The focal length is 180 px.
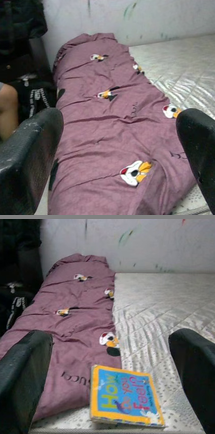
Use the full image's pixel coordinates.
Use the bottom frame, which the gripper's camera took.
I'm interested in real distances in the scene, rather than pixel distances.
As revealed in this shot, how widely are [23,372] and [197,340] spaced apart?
0.241 feet

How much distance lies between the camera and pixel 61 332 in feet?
2.278

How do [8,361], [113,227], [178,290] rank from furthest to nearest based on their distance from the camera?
[113,227]
[178,290]
[8,361]

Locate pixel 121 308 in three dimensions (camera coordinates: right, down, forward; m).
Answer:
(0.069, -0.093, 0.938)

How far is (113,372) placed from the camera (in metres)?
0.524

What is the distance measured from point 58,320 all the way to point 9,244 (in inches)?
24.10

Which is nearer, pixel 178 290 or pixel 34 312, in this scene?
pixel 34 312

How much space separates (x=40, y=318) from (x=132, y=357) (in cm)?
45.5

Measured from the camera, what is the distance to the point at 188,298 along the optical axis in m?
1.054

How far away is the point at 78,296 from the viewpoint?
995 mm

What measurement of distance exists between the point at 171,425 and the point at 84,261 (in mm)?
1228

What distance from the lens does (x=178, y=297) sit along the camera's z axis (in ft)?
3.515

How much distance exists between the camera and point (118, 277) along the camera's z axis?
1372 mm

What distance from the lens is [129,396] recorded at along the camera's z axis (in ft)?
1.540

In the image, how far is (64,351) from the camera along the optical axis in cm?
61.2

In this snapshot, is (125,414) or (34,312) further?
(34,312)

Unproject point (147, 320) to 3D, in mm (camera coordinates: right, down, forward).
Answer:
(181, -30, 838)
